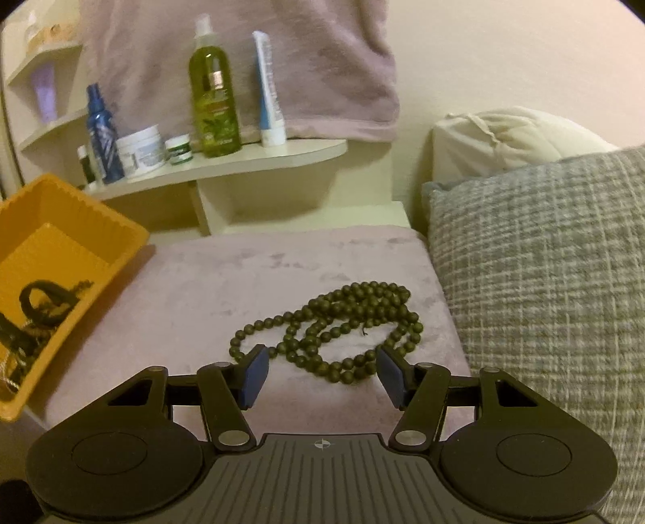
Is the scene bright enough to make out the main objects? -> Yes, the scene is lit well enough to see the main objects clearly.
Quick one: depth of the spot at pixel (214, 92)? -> roughly 274 mm
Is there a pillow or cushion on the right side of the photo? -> Yes, a grey woven cushion is on the right side.
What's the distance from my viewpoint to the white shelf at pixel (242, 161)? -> roughly 293 mm
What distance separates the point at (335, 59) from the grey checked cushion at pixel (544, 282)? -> roughly 308 mm
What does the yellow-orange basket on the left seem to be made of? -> Plastic
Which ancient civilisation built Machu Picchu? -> The Inca
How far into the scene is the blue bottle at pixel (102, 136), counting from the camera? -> roughly 300 mm
